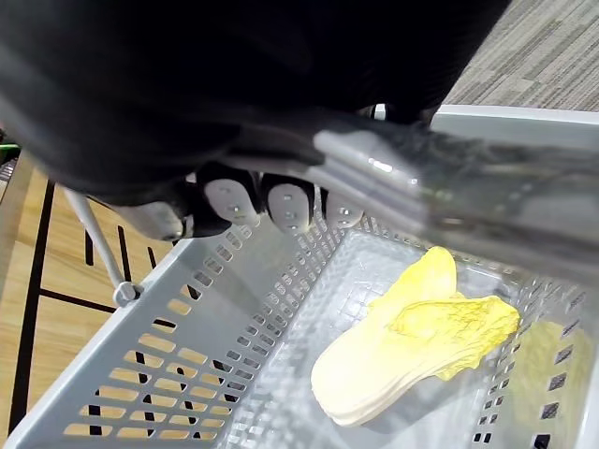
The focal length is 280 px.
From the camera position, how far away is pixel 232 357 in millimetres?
270

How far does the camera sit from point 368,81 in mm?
63

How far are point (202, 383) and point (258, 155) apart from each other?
243 mm

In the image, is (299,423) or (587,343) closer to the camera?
(587,343)

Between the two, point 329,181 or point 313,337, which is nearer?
point 329,181

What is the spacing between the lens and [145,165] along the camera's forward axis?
0.199 ft

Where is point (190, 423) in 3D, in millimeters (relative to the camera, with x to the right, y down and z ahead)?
(-90, 167, 251)

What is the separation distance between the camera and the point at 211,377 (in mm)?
255

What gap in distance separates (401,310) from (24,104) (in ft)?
0.81

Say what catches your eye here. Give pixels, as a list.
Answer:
- cabbage (412, 346)

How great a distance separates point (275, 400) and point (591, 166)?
0.32 m

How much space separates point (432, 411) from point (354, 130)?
0.27 m

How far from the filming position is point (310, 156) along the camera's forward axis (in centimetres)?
6.6

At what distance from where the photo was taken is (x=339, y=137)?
61mm

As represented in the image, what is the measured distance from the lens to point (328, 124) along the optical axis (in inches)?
2.46

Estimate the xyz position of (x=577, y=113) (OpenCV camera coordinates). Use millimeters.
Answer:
(138, -59, 134)

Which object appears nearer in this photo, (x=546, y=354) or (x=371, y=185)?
(x=371, y=185)

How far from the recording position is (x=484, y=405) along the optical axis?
22.3 cm
